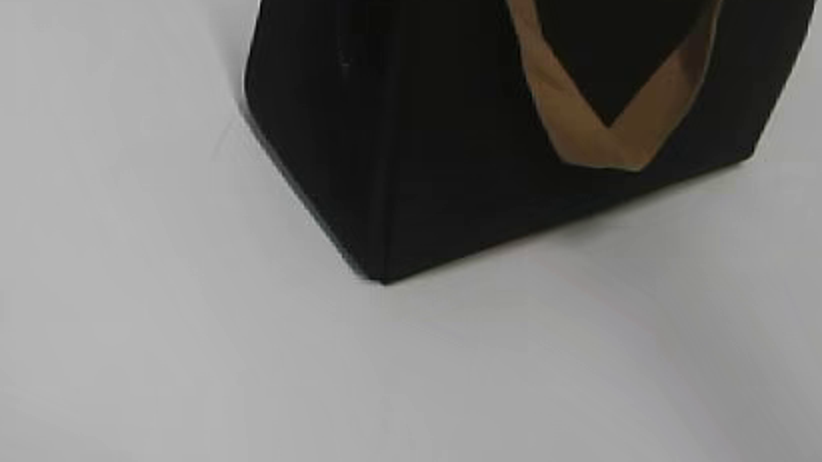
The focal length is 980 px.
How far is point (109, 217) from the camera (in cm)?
49.0
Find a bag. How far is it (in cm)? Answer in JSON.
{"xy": [433, 97], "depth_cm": 41.4}
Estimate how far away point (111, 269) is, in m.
0.467
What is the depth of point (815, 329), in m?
0.463
